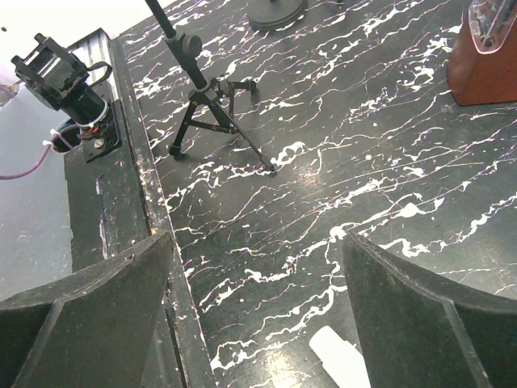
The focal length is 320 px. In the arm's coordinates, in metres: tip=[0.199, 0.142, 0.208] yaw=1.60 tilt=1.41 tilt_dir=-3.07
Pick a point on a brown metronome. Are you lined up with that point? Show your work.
Brown metronome: pixel (481, 69)
Spot straight below the gripper: (315, 316)
Error right in the picture ≈ 0.202 m
Error up in the picture ≈ 0.221 m
Picture right, in the arm's axes = (cos(yaw), sin(yaw)) = (cos(1.60), sin(1.60)) = (-0.029, 1.000)
Picture up, in the arm's axes = (-sin(yaw), cos(yaw)) = (-1.000, -0.029)
Move = error right × picture right + error up × picture up = 0.202 × (-0.029, 1.000) + 0.221 × (-1.000, -0.029) = (-0.227, 0.196) m
New position = tip + move = (0.199, 0.142) + (-0.227, 0.196) = (-0.028, 0.338) m
Distance to move = √((-0.227)² + 0.196²) = 0.300 m
Lined up (within 0.02 m)? 0.300 ≥ 0.02, so no
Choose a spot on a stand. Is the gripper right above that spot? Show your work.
Stand: pixel (186, 48)
Spot straight below the gripper: (315, 316)
Error right in the picture ≈ -0.086 m
Error up in the picture ≈ 0.235 m
Picture right, in the arm's axes = (cos(yaw), sin(yaw)) = (cos(1.60), sin(1.60)) = (-0.029, 1.000)
Picture up, in the arm's axes = (-sin(yaw), cos(yaw)) = (-1.000, -0.029)
Move = error right × picture right + error up × picture up = -0.086 × (-0.029, 1.000) + 0.235 × (-1.000, -0.029) = (-0.233, -0.093) m
New position = tip + move = (0.199, 0.142) + (-0.233, -0.093) = (-0.034, 0.049) m
Distance to move = √((-0.233)² + (-0.093)²) = 0.251 m
Lined up (within 0.02 m)? 0.251 ≥ 0.02, so no
